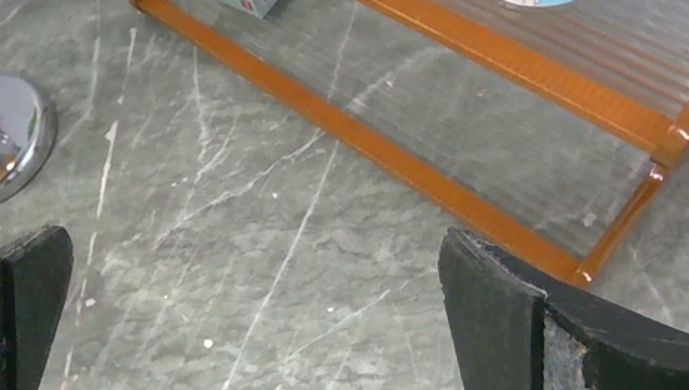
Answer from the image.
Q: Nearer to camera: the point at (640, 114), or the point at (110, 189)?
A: The point at (640, 114)
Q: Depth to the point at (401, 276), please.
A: About 49.4 cm
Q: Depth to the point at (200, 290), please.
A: About 51.1 cm
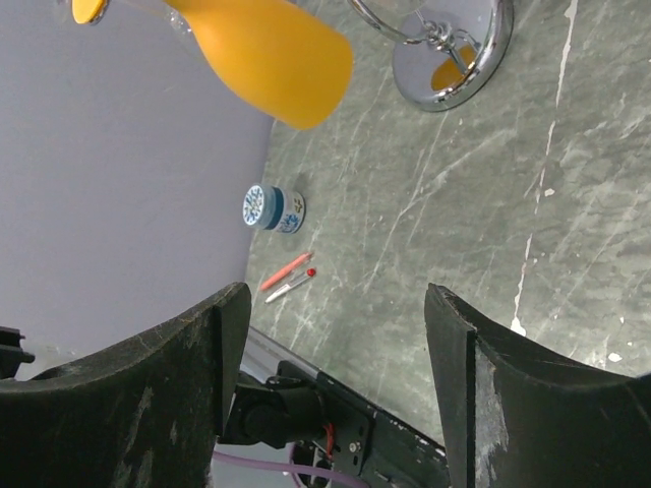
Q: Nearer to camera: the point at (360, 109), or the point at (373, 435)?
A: The point at (373, 435)
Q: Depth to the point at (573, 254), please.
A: About 34.6 cm
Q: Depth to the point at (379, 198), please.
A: About 53.6 cm
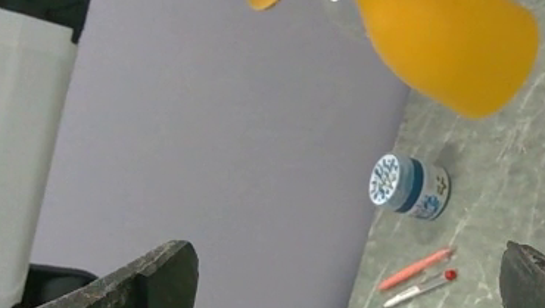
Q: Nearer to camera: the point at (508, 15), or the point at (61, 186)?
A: The point at (508, 15)
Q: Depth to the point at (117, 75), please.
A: About 75.2 cm
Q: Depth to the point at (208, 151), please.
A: About 79.1 cm
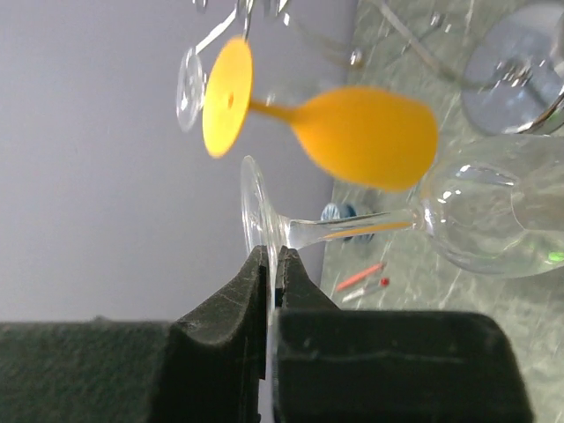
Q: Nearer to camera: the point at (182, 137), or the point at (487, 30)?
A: The point at (487, 30)
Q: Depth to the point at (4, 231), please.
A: About 57.8 cm
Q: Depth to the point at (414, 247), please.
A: About 54.5 cm
